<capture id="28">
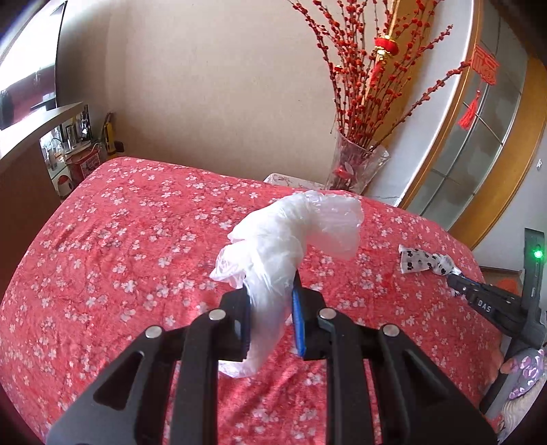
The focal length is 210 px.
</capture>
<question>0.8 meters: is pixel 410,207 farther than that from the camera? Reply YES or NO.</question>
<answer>YES</answer>
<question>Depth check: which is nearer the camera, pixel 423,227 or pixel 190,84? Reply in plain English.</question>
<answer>Pixel 423,227 is nearer.</answer>
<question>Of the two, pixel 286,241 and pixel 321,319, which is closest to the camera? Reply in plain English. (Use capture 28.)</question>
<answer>Pixel 321,319 is closer.</answer>
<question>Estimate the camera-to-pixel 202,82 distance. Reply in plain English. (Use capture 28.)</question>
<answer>It's 0.585 meters away.</answer>
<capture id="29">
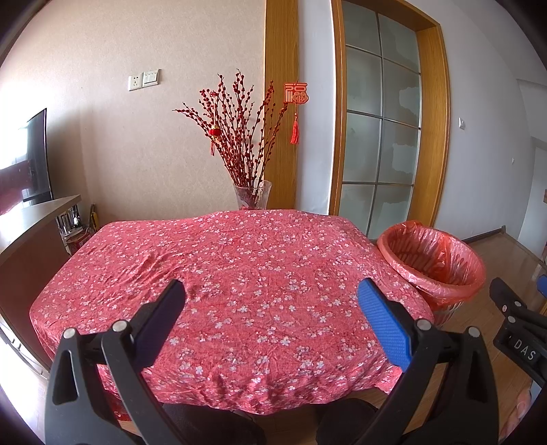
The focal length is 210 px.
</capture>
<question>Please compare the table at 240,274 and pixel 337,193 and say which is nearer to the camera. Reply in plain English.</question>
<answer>The table at 240,274 is closest.</answer>
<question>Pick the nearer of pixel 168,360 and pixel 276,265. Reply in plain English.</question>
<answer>Pretty sure it's pixel 168,360.</answer>
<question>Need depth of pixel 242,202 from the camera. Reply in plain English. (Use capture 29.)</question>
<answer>Roughly 0.730 meters.</answer>
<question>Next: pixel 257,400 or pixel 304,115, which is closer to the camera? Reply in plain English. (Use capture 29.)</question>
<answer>I'd say pixel 257,400.</answer>
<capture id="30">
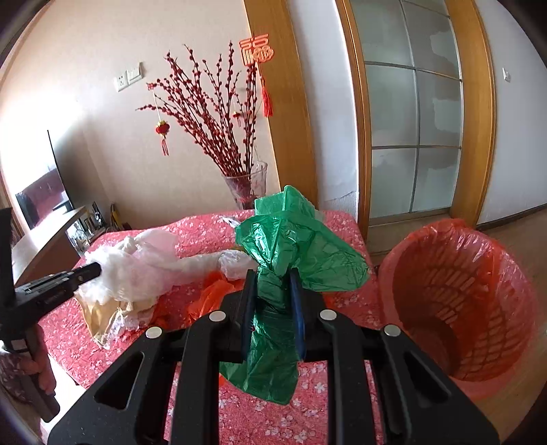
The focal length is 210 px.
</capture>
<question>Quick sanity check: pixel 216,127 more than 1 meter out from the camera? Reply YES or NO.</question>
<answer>NO</answer>
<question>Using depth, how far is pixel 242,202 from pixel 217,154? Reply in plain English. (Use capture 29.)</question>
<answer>0.372 meters</answer>
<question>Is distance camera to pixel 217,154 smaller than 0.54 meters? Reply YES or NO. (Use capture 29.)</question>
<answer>NO</answer>
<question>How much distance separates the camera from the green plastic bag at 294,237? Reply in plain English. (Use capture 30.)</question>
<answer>0.131 meters or so.</answer>
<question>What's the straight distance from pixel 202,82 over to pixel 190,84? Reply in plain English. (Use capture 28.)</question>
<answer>~0.048 meters</answer>
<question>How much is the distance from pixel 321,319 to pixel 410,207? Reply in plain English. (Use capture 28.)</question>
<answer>It's about 1.545 meters.</answer>
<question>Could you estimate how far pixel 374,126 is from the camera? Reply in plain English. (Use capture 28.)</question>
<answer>About 0.374 meters.</answer>
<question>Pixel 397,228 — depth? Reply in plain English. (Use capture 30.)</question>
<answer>I'd estimate 1.333 meters.</answer>
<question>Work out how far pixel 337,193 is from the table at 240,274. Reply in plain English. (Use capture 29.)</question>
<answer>The distance is about 0.910 meters.</answer>
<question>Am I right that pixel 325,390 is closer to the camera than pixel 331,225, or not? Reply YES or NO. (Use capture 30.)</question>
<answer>YES</answer>
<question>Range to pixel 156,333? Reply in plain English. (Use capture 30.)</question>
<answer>It's 0.064 meters away.</answer>
